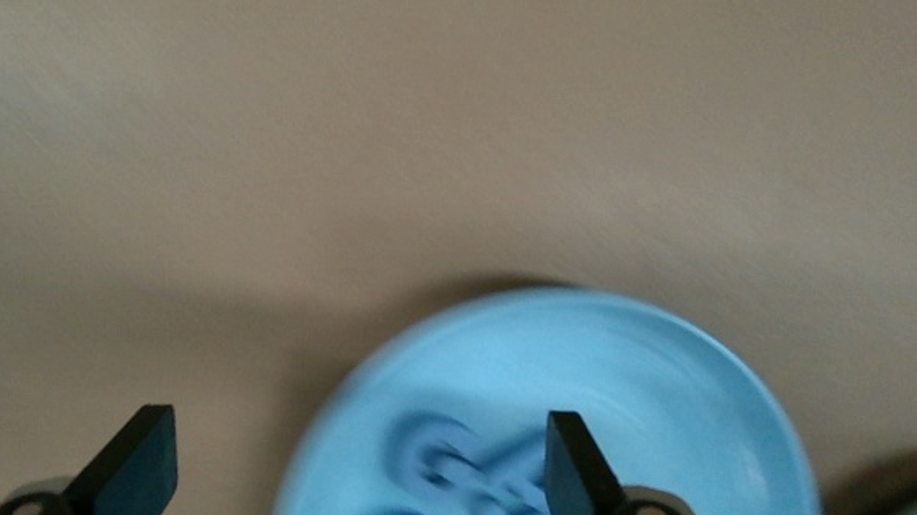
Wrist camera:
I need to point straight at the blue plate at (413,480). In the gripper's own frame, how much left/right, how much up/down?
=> 0.015 metres right; 0.047 metres down
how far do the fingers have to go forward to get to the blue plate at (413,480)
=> 0.065 metres
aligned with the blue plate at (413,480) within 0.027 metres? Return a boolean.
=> False
